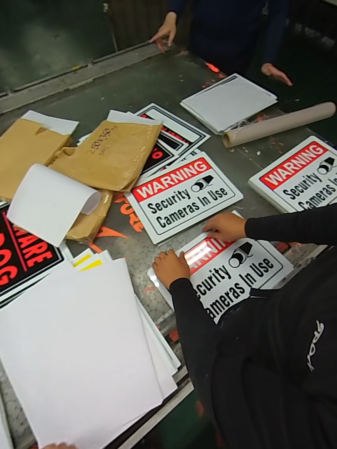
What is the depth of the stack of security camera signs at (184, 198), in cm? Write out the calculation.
Edge pixels: (139, 219), (224, 174)
Real size ≈ 34.4 cm
Size in pixels = √((224 − 139)² + (219 − 174)²) = 96 px
Focal length ≈ 230 px
Distance = focal length × real size ÷ size in pixels = 230 × 34.4 ÷ 96 = 82.4 cm
